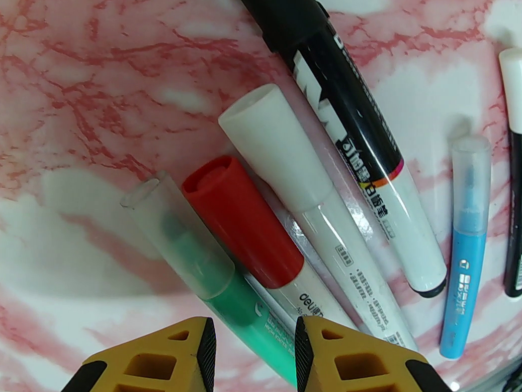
(1) Which direction, left or right, would the white cap at pixel (520, 105) travel in this view if relocated farther from the gripper on the same side?
Solution: right
(2) From the camera's viewpoint, should the white-capped pen at pixel (283, 165) be moved right or left to close the sideways gap to the white cap at pixel (520, 105)?
Solution: right
(3) Turn this photo 90° to the right: does the blue pen at pixel (467, 225) end up below or above the black-capped pen at pixel (293, 54)?
Solution: below
(4) Shove the green pen at pixel (183, 236) away from the black-capped pen at pixel (293, 54): does it go right or left in this picture?
Solution: left
(5) After a left-right flip of the picture, where would the white-capped pen at pixel (283, 165) sit relative to the blue pen at pixel (467, 225): right or left?
Solution: right
